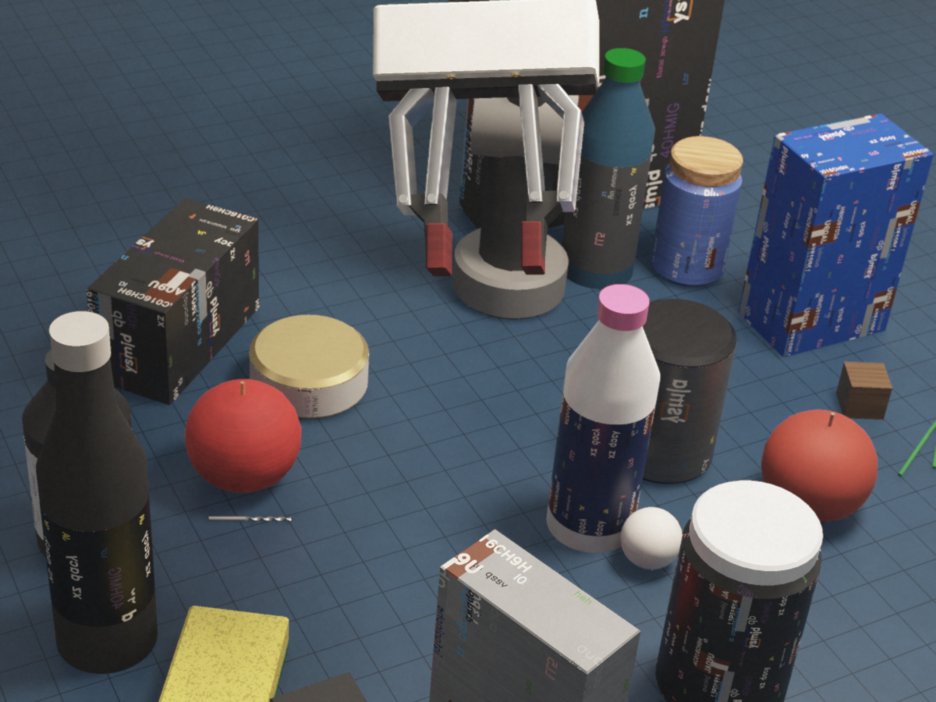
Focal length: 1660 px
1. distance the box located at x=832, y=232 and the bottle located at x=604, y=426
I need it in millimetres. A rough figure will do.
The Euclidean distance from the box located at x=832, y=232 to the bottle located at x=604, y=426 measures 295 mm.
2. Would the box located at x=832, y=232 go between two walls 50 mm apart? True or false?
False.
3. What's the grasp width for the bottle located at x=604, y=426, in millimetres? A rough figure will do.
To grasp the bottle located at x=604, y=426, the gripper must open about 57 mm.
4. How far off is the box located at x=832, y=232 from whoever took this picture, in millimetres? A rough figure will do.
The scene depth at the box located at x=832, y=232 is 1211 mm.
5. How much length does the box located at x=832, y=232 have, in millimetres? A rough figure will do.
In real life, the box located at x=832, y=232 is about 180 mm long.
